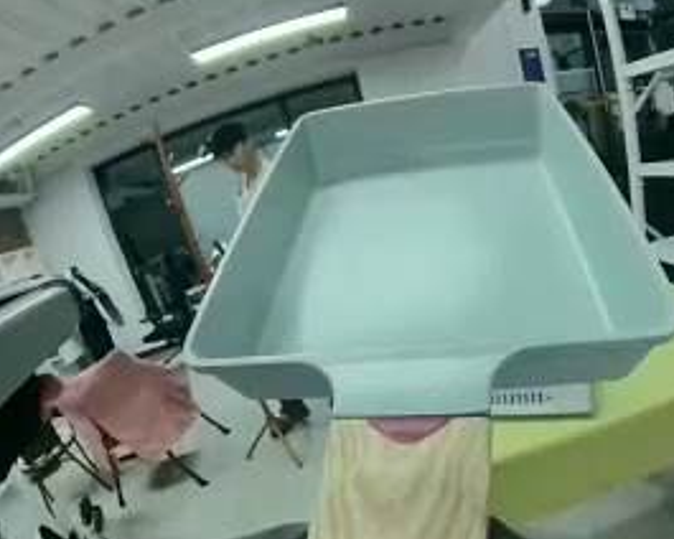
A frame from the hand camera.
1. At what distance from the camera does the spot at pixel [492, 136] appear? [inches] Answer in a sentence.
The z-distance from the camera to the spot at pixel [492, 136] is 7.7 in.
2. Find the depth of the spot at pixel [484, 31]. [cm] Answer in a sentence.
The spot at pixel [484, 31] has a depth from the camera of 425.0 cm.
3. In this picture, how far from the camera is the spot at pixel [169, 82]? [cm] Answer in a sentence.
The spot at pixel [169, 82] appears at a camera distance of 406.4 cm.
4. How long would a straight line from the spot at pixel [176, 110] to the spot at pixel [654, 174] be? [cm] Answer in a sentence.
Measured in 3D, the distance from the spot at pixel [176, 110] to the spot at pixel [654, 174] is 483.3 cm.
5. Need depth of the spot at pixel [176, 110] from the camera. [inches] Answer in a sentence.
In this image, the depth of the spot at pixel [176, 110] is roughly 179.3 in.
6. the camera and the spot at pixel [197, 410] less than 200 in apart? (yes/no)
Yes.
